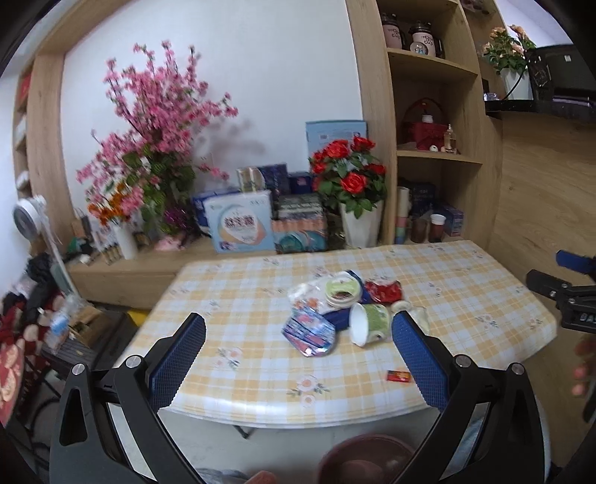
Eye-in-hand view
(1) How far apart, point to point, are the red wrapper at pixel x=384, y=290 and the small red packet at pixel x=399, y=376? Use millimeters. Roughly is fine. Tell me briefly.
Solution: Just about 237 mm.
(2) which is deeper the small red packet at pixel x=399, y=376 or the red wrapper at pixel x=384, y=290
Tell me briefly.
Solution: The red wrapper, I'd say.
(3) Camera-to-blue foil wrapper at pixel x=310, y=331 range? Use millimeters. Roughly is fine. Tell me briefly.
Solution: It's 457 mm away.
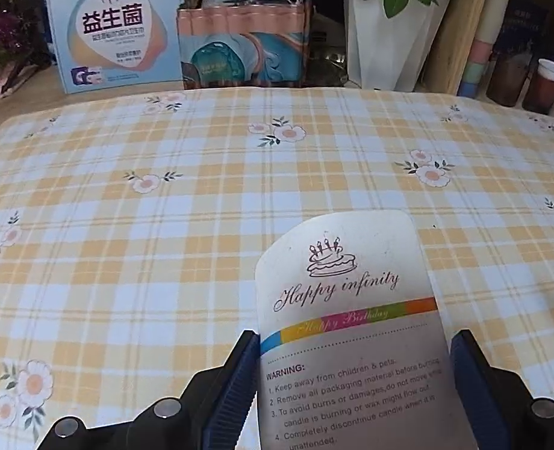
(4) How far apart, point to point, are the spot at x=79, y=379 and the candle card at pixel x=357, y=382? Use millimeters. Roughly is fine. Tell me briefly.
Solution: Just about 229 mm.
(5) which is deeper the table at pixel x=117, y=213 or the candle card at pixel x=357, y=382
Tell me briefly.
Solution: The table, I'd say.
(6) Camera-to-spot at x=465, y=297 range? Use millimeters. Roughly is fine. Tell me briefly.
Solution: It's 274 mm away.
